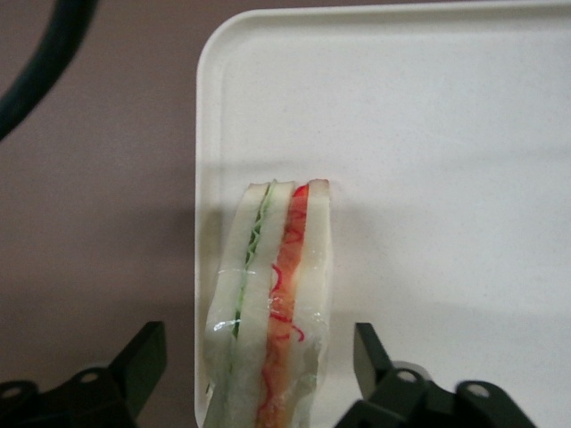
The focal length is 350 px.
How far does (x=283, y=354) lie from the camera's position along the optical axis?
136mm

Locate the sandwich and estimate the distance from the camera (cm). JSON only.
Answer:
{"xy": [272, 294], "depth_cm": 14.8}

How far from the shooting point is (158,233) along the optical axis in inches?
8.67

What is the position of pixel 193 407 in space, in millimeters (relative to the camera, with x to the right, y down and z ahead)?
(-64, 126, 231)

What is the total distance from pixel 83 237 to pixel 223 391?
157mm

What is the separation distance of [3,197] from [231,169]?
16.9 centimetres

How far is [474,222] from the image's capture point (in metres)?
0.18

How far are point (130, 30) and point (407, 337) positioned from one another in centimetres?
24.4

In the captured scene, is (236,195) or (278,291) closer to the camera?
(278,291)

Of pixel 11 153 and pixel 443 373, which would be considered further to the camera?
pixel 11 153

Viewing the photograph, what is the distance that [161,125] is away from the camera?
8.30 inches

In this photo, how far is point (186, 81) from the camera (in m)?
0.20

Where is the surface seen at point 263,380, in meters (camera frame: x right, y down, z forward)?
(-0.009, 0.063, 0.133)

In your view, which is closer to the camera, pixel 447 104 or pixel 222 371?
pixel 222 371

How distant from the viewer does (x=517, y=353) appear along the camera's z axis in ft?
0.61

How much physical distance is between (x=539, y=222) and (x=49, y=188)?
296 millimetres

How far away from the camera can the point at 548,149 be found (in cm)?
17.3

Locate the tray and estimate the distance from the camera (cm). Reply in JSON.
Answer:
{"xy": [428, 107], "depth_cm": 18.1}

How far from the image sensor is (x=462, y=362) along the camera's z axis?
0.634ft
